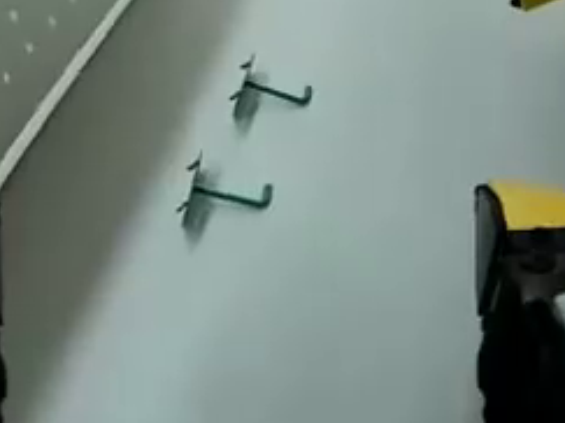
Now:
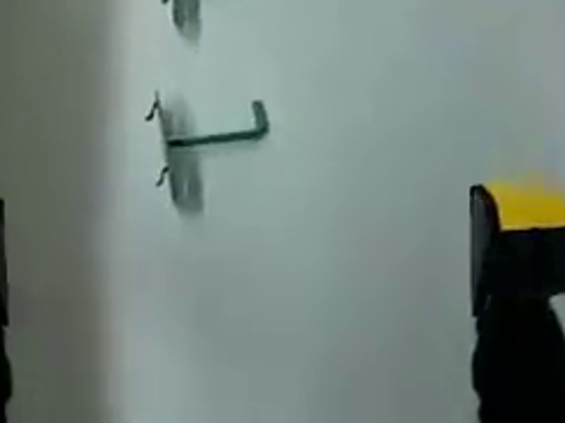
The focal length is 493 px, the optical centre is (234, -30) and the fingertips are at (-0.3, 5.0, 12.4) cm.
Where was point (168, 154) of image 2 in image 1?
[191, 195]
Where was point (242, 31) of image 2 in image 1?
[282, 137]
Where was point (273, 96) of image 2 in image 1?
[285, 185]
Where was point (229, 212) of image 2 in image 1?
[226, 254]
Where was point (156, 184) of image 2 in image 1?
[176, 211]
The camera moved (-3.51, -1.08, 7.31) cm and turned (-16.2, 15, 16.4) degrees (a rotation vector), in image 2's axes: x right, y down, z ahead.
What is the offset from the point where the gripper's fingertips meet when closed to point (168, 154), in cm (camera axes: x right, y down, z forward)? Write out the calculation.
Match in image 1: (191, 195)
Lens distortion: too large to triangulate
Depth by eye ≈ 18.1 cm
Right of the camera ≈ -2.6 cm
Down from the camera ≈ 7.2 cm
Offset = (right, down, depth) − fingertips = (-2.6, 7.2, 18.1) − (-0.3, 5.0, 12.4) = (-2.3, 2.2, 5.7) cm
Between the fingers? no
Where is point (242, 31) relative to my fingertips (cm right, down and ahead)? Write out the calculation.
Match in image 1: (282, 137)
Lens distortion: too large to triangulate
Depth by eye ≈ 21.1 cm
Right of the camera = (x − centre x) × depth / focal length = (242 − 234) × 21.1 / 493 = 0.3 cm
Down from the camera = (y − centre y) × depth / focal length = (31 − (-30)) × 21.1 / 493 = 2.6 cm
Offset = (right, down, depth) − fingertips = (0.3, 2.6, 21.1) − (-0.3, 5.0, 12.4) = (0.6, -2.4, 8.7) cm
Between the fingers? no
